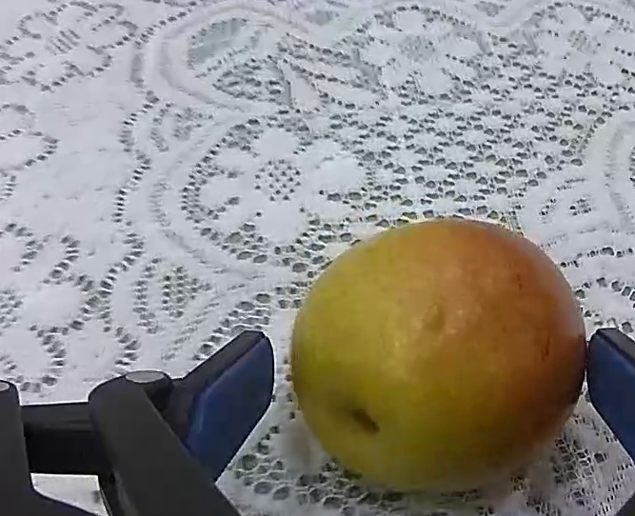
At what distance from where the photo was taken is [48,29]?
0.292 metres

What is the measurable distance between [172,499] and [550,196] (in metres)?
0.179

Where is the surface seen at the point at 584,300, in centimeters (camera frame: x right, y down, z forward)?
(7.7, 1.3, 19.6)

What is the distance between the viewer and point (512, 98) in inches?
10.03

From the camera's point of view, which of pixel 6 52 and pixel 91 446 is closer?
pixel 91 446

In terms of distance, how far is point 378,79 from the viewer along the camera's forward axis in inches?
10.34

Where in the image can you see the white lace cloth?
[236,129]

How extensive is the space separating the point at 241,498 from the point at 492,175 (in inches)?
5.20

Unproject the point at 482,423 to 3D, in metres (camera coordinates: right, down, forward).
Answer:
(0.028, 0.030, 0.121)

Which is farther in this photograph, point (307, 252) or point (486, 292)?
point (307, 252)

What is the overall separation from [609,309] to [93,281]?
0.497ft

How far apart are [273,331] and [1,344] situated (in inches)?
3.17

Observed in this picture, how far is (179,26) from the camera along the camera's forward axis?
0.289m

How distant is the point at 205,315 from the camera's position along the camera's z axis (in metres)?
0.198

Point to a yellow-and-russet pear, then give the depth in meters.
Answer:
(438, 355), 0.120 meters

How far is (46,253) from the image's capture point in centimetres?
21.2

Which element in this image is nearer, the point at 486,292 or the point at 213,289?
the point at 486,292

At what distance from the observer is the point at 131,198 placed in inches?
8.92

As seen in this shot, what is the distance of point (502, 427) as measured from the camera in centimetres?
12.3
